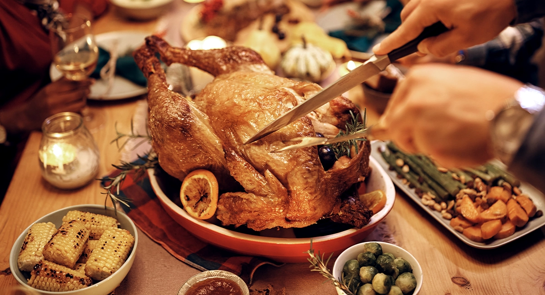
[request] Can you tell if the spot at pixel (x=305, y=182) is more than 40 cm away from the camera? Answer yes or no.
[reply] Yes.
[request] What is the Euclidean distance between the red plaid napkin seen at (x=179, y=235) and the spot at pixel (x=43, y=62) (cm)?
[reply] I'd say 60.7 cm.
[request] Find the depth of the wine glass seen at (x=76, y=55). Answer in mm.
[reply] Approximately 990 mm.
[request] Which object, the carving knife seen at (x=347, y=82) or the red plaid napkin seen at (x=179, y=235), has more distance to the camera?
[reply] Probably the red plaid napkin.
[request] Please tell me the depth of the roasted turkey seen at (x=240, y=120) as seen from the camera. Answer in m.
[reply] Maybe 0.725 m.
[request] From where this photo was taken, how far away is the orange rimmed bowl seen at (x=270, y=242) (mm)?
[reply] About 704 mm.
